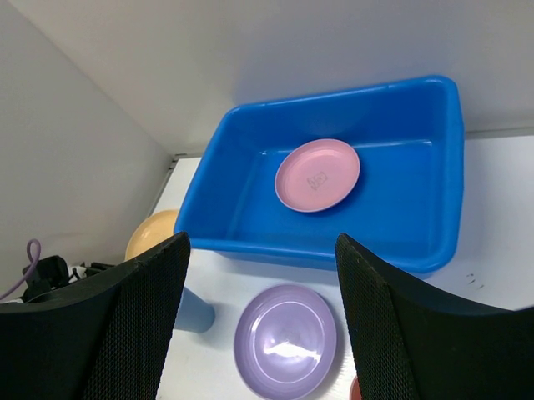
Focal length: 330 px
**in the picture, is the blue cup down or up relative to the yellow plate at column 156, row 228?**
down

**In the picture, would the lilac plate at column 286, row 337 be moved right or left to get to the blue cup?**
left

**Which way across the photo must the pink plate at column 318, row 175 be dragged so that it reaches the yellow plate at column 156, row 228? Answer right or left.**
left

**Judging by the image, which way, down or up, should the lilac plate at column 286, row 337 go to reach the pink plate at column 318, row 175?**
up

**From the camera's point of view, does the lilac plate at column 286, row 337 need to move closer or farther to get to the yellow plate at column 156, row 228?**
farther

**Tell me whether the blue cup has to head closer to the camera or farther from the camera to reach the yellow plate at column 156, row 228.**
farther

